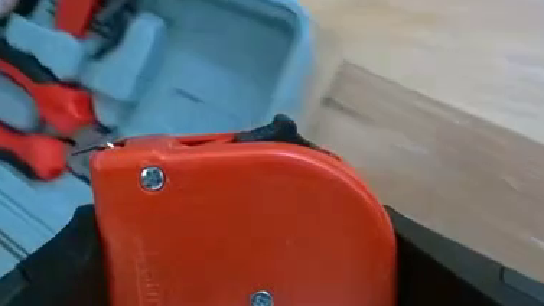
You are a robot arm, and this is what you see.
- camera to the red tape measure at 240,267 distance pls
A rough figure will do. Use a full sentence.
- The camera is separated from the red tape measure at 240,267 by 8 cm.
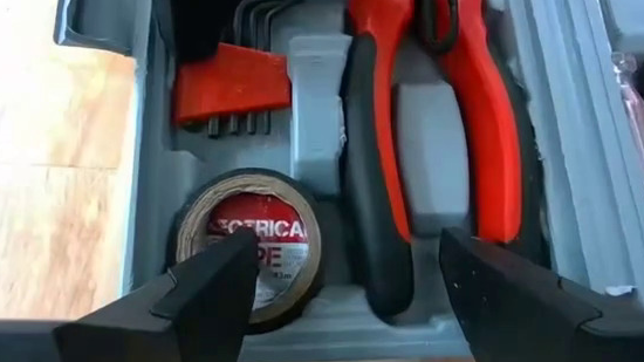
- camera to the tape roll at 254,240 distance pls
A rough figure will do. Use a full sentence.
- The camera is separated from the tape roll at 254,240 by 10 cm.
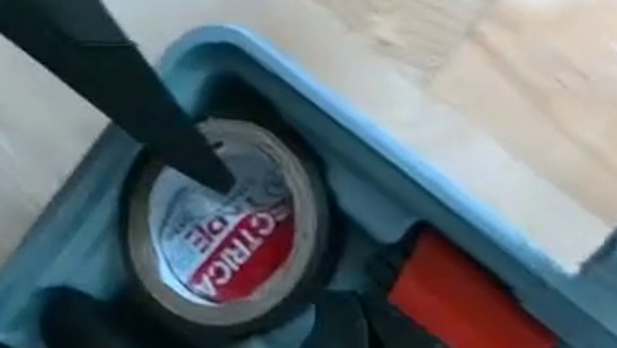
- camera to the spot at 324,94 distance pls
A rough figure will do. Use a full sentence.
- The camera is separated from the spot at 324,94 by 12 cm.
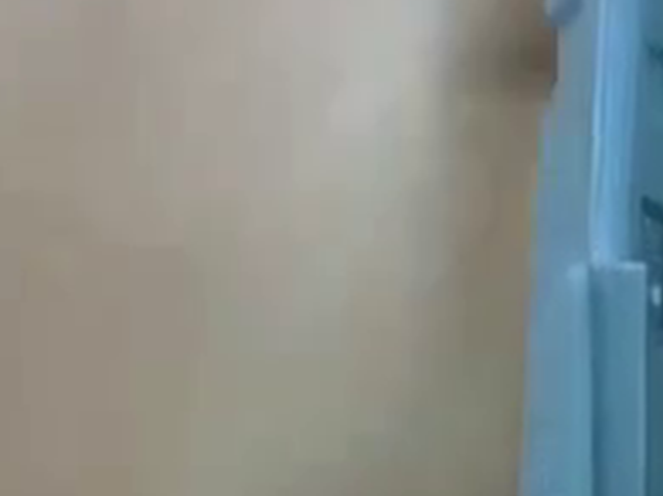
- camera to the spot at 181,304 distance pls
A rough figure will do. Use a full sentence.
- The camera is separated from the spot at 181,304 by 12 cm.
